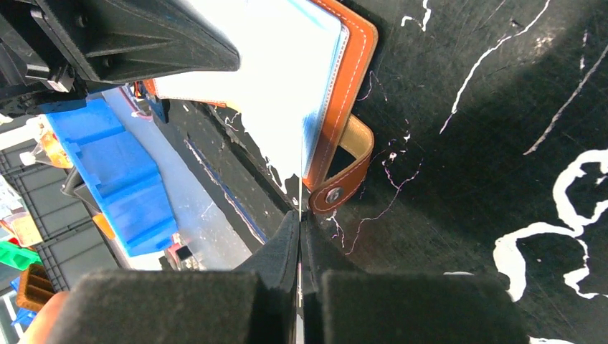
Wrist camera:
- pixel column 424, row 259 depth (centimeters): 16
- pixel column 379, row 26 depth value (centimeters): 12
- depth order pixel column 294, row 147 vs pixel column 557, row 251 - farther: pixel column 294, row 147
